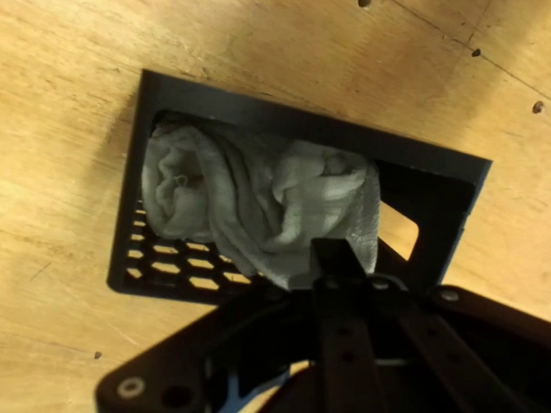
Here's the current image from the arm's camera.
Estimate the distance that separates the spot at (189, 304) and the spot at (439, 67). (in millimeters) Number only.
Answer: 241
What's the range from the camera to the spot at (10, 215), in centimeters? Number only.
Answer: 25.6
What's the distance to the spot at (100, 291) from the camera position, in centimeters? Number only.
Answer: 28.6
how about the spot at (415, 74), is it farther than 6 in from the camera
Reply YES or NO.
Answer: YES
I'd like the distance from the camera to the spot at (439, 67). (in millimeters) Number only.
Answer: 293
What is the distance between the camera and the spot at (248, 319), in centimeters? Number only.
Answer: 10.7
